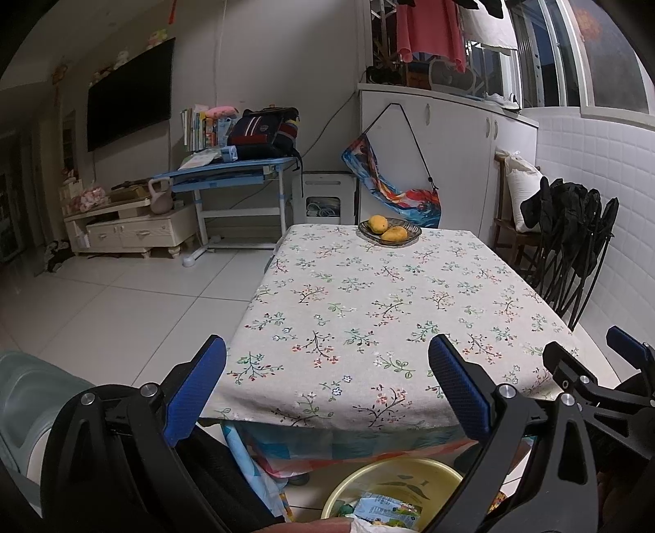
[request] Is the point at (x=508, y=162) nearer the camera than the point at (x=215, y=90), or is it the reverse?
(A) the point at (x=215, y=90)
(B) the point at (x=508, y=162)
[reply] (B)
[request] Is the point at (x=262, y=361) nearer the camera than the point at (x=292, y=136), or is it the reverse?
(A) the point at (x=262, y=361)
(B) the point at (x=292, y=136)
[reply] (A)
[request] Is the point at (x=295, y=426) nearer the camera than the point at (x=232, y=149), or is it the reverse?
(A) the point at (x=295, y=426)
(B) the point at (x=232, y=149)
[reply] (A)
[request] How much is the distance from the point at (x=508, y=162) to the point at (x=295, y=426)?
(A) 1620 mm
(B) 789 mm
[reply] (A)
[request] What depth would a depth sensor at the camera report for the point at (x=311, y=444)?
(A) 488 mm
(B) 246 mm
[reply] (B)
